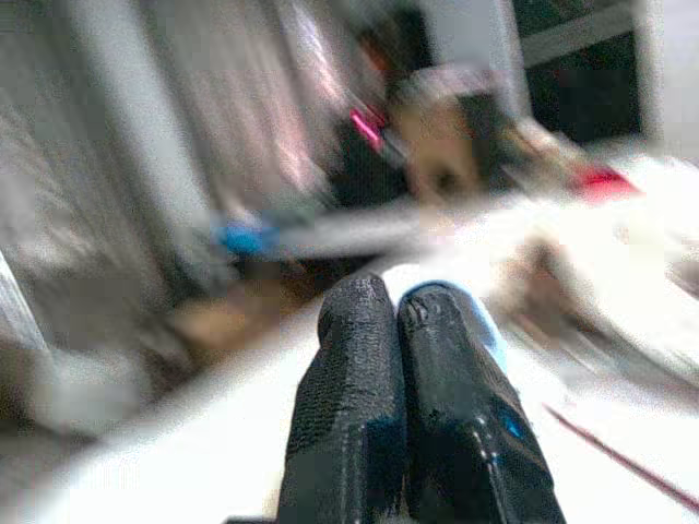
### For this image, is pixel [617, 416] less than 20 centimeters away from the camera? Answer in JSON.
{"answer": false}

### Find the distance between pixel [662, 505] and pixel [391, 498]. [centimetres] Answer in JSON.
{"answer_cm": 39}

### Distance of pixel [391, 498] from camera < 10 centimeters? Answer in JSON.
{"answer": true}

### If I'm looking through this camera, how far away is pixel [677, 495], in centimetres? Answer in JSON.
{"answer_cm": 34}

### Work out which of pixel [662, 505] and pixel [441, 357] is closer to the camera. Answer in JSON.
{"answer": "pixel [441, 357]"}

